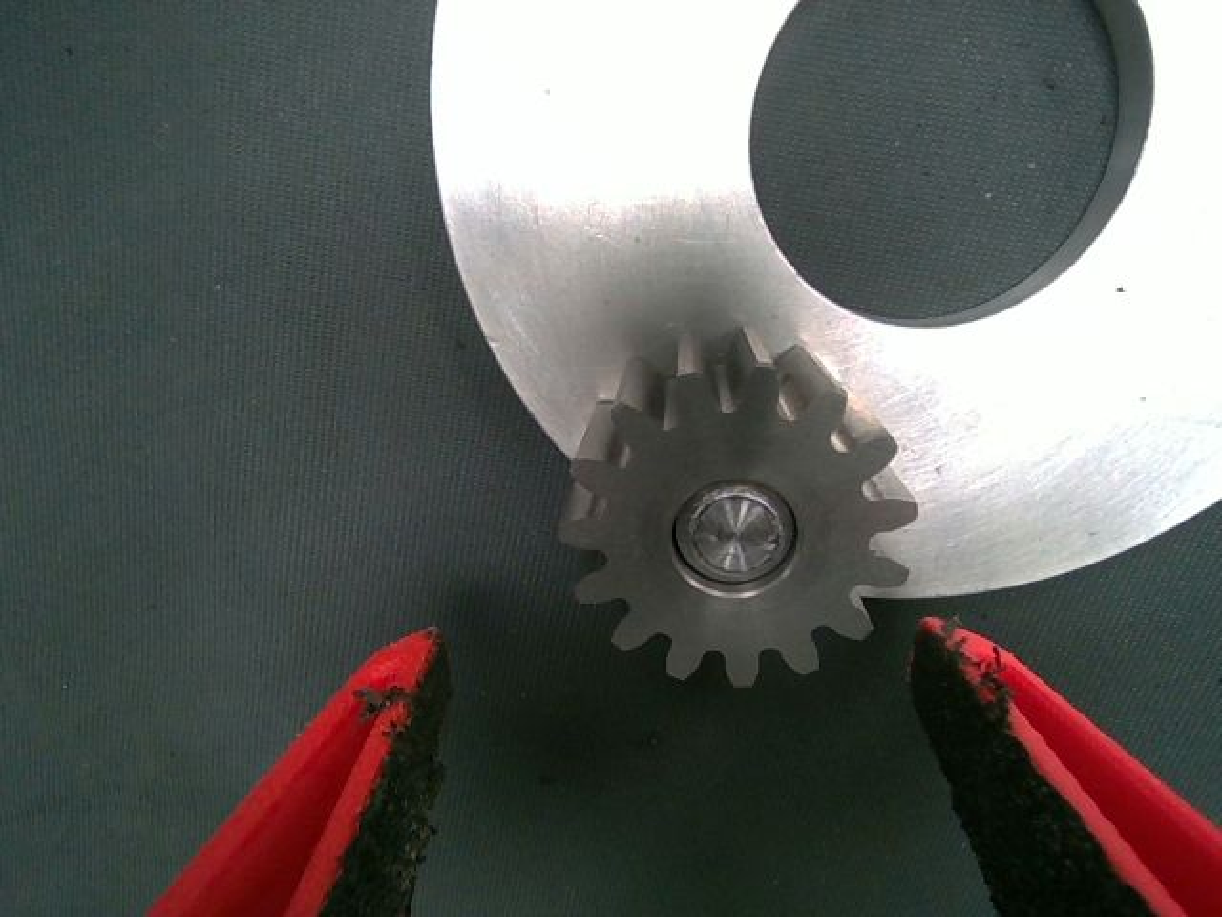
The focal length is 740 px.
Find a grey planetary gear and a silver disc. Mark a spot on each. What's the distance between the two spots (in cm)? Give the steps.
Grey planetary gear: at (736, 491), depth ≈ 8.4 cm
Silver disc: at (1054, 421), depth ≈ 10.5 cm
Difference in the image plane ≈ 5.0 cm
Depth difference = 10.5 - 8.4 = 2.1 cm
Total distance = sqrt(difference in the image plane^2 + depth difference^2) = sqrt(5.0^2 + 2.1^2) = 5.4 cm
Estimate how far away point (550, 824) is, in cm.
14.2
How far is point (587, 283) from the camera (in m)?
0.102
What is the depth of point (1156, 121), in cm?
9.1
